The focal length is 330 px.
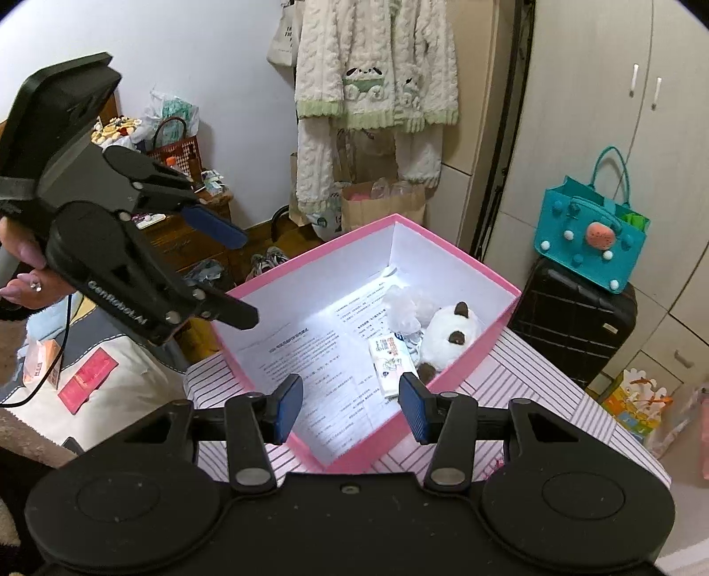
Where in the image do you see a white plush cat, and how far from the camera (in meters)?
(449,335), 0.345 meters

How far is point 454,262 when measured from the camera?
387 mm

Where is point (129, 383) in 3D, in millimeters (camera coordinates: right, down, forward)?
(-487, 168, 593)

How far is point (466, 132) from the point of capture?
3.305ft

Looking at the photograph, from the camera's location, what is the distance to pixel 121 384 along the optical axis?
22.93 inches

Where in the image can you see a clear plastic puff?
[401,308]

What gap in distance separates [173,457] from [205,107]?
54.55 inches

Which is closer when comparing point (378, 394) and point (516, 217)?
point (378, 394)

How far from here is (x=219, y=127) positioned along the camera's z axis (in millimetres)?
1137

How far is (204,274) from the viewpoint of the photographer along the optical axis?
1.005 m

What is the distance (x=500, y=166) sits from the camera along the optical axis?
2.942 ft

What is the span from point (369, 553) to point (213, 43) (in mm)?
1435

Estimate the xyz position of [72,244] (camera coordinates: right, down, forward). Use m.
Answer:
(-0.123, -0.028, 0.105)

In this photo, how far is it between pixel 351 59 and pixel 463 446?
0.925 metres

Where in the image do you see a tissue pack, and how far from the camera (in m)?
(390,365), 0.359 m

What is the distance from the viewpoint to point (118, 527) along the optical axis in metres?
0.038

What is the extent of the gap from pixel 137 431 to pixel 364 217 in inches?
43.08

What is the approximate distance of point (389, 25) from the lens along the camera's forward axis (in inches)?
25.80

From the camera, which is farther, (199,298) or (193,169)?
(193,169)

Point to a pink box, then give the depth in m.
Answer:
(470, 354), 0.298 m

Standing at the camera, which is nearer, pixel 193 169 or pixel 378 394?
pixel 378 394
